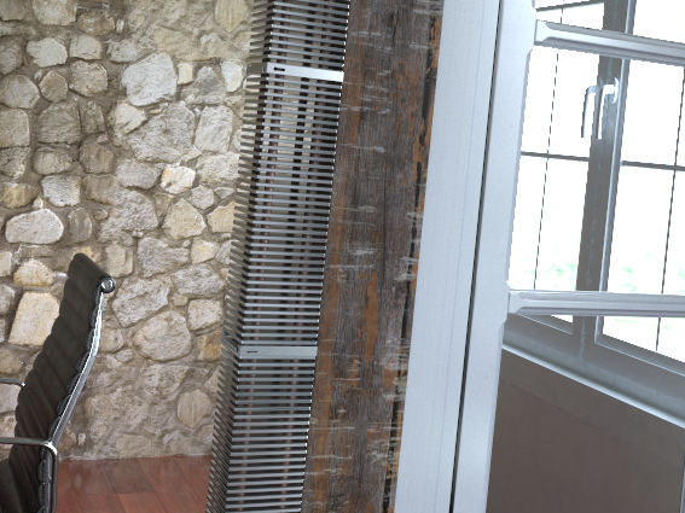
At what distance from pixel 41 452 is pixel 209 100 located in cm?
224

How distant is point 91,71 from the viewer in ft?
14.1

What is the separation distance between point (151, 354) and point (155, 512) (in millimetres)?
774

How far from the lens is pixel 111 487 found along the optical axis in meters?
4.20

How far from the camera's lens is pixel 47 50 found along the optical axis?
4.23 meters

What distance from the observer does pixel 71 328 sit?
272cm

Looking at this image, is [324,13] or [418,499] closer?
[324,13]

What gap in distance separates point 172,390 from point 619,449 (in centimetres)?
302

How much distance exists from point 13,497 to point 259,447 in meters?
1.38

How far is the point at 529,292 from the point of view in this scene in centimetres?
171

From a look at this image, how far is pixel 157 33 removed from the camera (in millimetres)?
4351

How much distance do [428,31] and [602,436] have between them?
0.75 metres

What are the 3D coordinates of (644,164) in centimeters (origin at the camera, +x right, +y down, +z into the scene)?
(51, -15, 176)

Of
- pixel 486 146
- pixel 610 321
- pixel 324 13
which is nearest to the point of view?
pixel 324 13

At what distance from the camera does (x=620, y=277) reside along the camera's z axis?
178 cm

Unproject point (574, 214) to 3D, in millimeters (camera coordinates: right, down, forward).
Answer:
(379, -68, 1728)

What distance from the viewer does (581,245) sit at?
1.74 metres

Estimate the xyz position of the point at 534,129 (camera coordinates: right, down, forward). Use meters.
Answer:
(0.31, -0.20, 1.68)

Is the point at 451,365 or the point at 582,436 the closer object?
the point at 451,365

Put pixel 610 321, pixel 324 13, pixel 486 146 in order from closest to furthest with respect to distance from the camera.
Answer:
pixel 324 13 → pixel 486 146 → pixel 610 321

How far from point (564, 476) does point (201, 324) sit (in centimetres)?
297

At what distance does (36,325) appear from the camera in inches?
172
